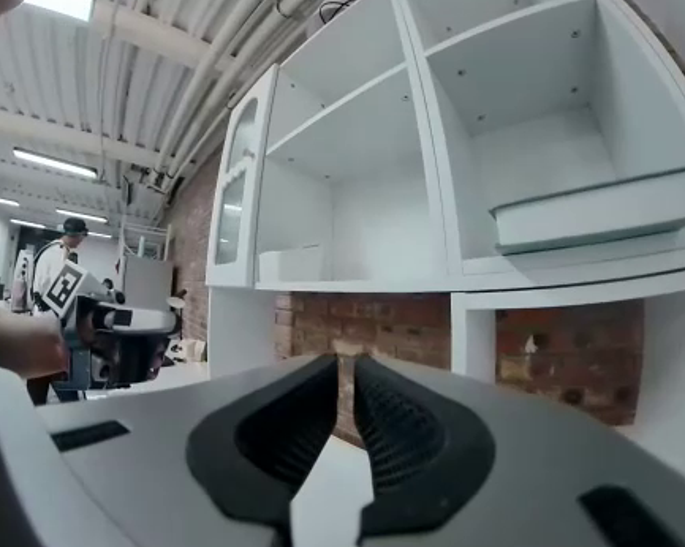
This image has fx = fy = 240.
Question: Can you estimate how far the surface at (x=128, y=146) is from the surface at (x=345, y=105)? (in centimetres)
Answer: approx 363.7 cm

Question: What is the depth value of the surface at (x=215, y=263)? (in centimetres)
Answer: 65.0 cm from the camera.

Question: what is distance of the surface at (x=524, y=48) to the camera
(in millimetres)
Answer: Approximately 196 mm.

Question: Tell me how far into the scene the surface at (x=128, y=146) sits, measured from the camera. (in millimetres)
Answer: It's 2225 mm away.

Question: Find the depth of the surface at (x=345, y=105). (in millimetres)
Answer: 356 mm from the camera.

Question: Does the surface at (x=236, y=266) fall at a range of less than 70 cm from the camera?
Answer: Yep.

